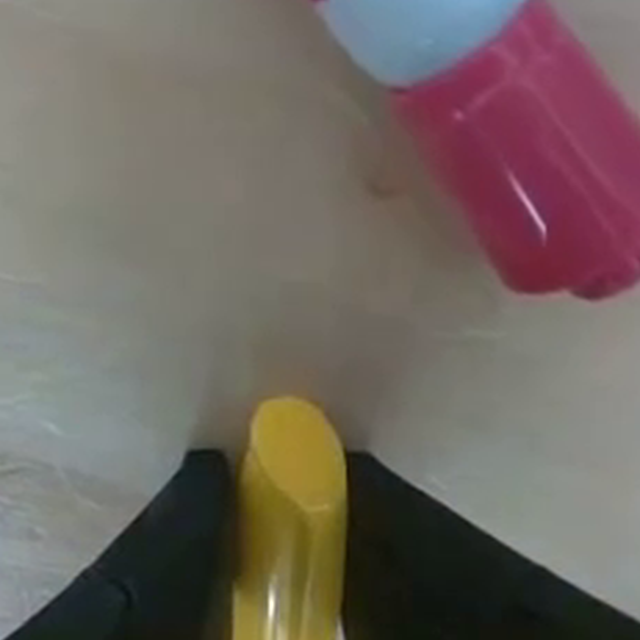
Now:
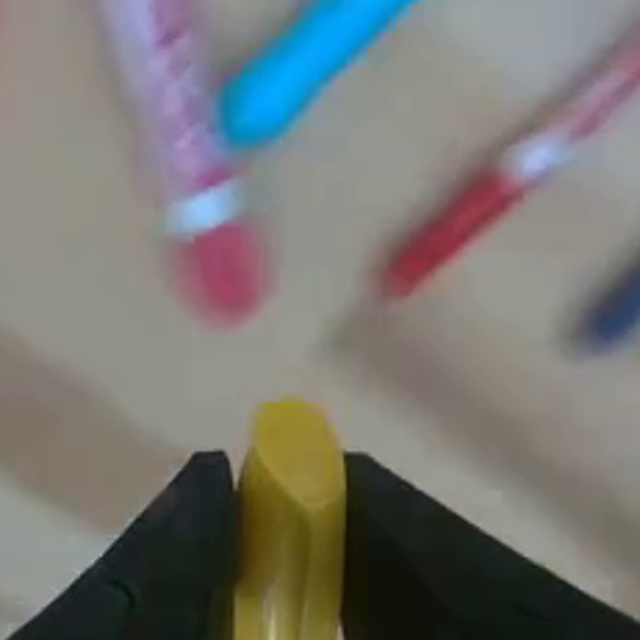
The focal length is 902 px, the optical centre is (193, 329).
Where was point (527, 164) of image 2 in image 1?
out of view
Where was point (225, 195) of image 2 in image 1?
out of view
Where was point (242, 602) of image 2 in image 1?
moved
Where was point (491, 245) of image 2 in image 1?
out of view
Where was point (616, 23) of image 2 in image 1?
out of view
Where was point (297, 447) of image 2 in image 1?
moved
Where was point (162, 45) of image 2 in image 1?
out of view
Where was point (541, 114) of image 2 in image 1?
out of view
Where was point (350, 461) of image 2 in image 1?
on the gripper
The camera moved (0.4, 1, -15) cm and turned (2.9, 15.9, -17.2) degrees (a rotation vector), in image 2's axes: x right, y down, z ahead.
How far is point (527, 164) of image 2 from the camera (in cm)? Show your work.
Match in image 1: out of view, so can't triangulate
Depth ≈ 23.4 cm
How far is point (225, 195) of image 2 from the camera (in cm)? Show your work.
Match in image 1: out of view, so can't triangulate
Depth ≈ 22.7 cm
